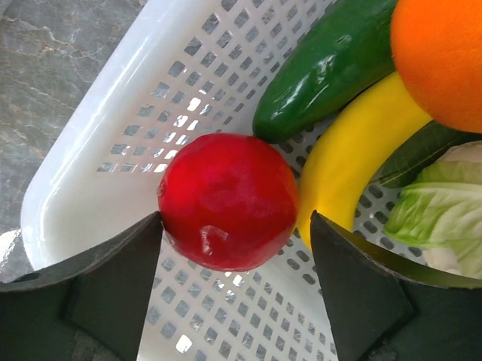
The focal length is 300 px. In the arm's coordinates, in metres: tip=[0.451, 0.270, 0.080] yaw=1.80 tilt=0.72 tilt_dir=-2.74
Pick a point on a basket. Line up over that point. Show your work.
Basket: pixel (188, 74)
Where the gripper would land: (235, 222)
Offset right in the picture: about -0.015 m
Offset up in the picture: about 0.068 m
Picture right, in the arm's axes = (cos(yaw), sin(yaw)) = (cos(1.80), sin(1.80)) = (-0.227, 0.974)
Picture up, in the arm's axes = (-sin(yaw), cos(yaw)) = (-0.974, -0.227)
Move = offset right * picture right + offset up * picture up = -0.015 * (-0.227, 0.974) + 0.068 * (-0.974, -0.227) = (-0.063, -0.030) m
New position = tip + move = (0.451, 0.270) + (-0.063, -0.030) = (0.388, 0.240) m
Distance to move = sqrt((-0.063)^2 + (-0.030)^2) = 0.070 m
Lined up before the move (within 0.02 m)? 0.070 >= 0.02, so no
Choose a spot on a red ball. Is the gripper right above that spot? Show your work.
Red ball: pixel (228, 192)
Where the gripper would land: (235, 222)
Offset right in the picture: about -0.001 m
Offset up in the picture: about 0.019 m
Picture right, in the arm's axes = (cos(yaw), sin(yaw)) = (cos(1.80), sin(1.80)) = (-0.227, 0.974)
Picture up, in the arm's axes = (-sin(yaw), cos(yaw)) = (-0.974, -0.227)
Move = offset right * picture right + offset up * picture up = -0.001 * (-0.227, 0.974) + 0.019 * (-0.974, -0.227) = (-0.018, -0.005) m
New position = tip + move = (0.451, 0.270) + (-0.018, -0.005) = (0.433, 0.265) m
Distance to move = sqrt((-0.018)^2 + (-0.005)^2) = 0.019 m
Lined up (within 0.02 m)? 0.019 < 0.02, so yes
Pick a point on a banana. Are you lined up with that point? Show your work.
Banana: pixel (384, 116)
Where the gripper would land: (235, 222)
Offset right in the picture: about 0.074 m
Offset up in the picture: about 0.053 m
Picture right, in the arm's axes = (cos(yaw), sin(yaw)) = (cos(1.80), sin(1.80)) = (-0.227, 0.974)
Picture up, in the arm's axes = (-sin(yaw), cos(yaw)) = (-0.974, -0.227)
Move = offset right * picture right + offset up * picture up = 0.074 * (-0.227, 0.974) + 0.053 * (-0.974, -0.227) = (-0.068, 0.060) m
New position = tip + move = (0.451, 0.270) + (-0.068, 0.060) = (0.383, 0.330) m
Distance to move = sqrt((-0.068)^2 + 0.060^2) = 0.091 m
Lined up (within 0.02 m)? 0.091 >= 0.02, so no
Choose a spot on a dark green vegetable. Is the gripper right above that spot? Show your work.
Dark green vegetable: pixel (343, 56)
Where the gripper would land: (235, 222)
Offset right in the picture: about 0.053 m
Offset up in the picture: about 0.082 m
Picture right, in the arm's axes = (cos(yaw), sin(yaw)) = (cos(1.80), sin(1.80)) = (-0.227, 0.974)
Picture up, in the arm's axes = (-sin(yaw), cos(yaw)) = (-0.974, -0.227)
Move = offset right * picture right + offset up * picture up = 0.053 * (-0.227, 0.974) + 0.082 * (-0.974, -0.227) = (-0.092, 0.033) m
New position = tip + move = (0.451, 0.270) + (-0.092, 0.033) = (0.359, 0.303) m
Distance to move = sqrt((-0.092)^2 + 0.033^2) = 0.098 m
Lined up (within 0.02 m)? 0.098 >= 0.02, so no
